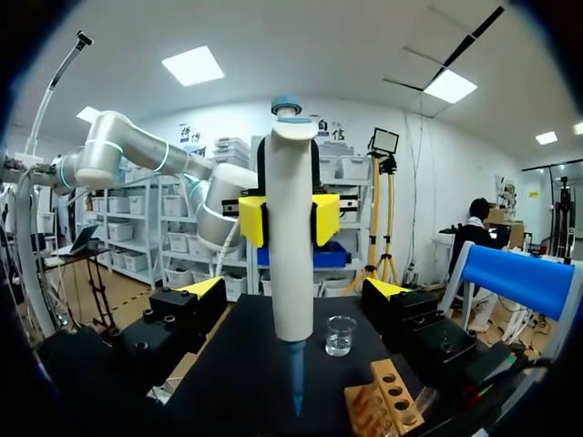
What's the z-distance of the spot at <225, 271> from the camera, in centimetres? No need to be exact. 206 centimetres
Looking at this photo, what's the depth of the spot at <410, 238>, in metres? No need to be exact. 2.27 metres
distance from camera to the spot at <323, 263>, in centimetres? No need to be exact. 173 centimetres
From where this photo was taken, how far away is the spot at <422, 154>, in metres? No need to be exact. 2.28 metres
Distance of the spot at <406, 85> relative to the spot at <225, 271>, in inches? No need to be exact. 125 inches
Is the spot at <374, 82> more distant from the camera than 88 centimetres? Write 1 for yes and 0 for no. 1
